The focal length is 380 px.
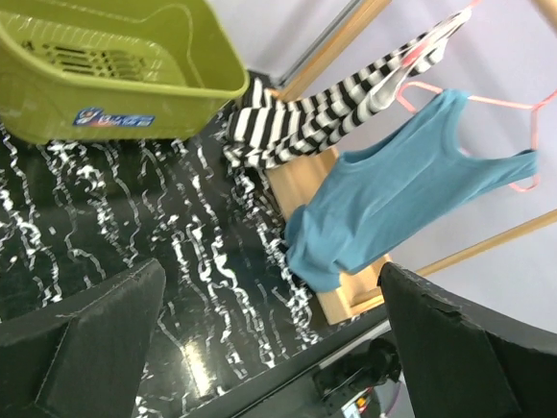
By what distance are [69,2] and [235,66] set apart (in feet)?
0.966

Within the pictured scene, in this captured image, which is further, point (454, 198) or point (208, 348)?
point (454, 198)

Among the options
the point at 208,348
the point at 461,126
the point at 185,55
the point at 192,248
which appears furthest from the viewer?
the point at 461,126

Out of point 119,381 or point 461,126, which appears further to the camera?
point 461,126

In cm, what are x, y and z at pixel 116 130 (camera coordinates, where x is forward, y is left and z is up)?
(58.5, 25.3, 12.3)

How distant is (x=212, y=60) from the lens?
2.381 feet

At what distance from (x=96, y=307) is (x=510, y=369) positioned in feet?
0.297

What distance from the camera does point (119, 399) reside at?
10.4 centimetres

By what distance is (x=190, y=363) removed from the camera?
1.754 feet

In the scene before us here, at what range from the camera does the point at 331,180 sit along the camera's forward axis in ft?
2.213

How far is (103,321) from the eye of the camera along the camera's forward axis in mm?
94

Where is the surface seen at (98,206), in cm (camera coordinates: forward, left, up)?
(56.3, 27.2, 0.4)

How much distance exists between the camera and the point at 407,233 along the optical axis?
0.759 metres

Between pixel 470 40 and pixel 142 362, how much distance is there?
3.030ft

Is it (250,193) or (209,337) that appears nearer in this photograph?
(209,337)

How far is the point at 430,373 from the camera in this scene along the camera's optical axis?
0.332 feet

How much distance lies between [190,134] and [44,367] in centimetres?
68.0

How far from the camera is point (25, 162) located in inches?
20.64

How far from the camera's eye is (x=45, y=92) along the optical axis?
453 millimetres

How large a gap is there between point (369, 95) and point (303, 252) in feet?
1.031

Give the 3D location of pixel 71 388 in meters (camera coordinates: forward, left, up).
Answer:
(0.080, 0.045, -0.039)

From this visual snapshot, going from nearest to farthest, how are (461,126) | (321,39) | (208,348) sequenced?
1. (208,348)
2. (461,126)
3. (321,39)

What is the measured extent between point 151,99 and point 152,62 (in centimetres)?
26.6
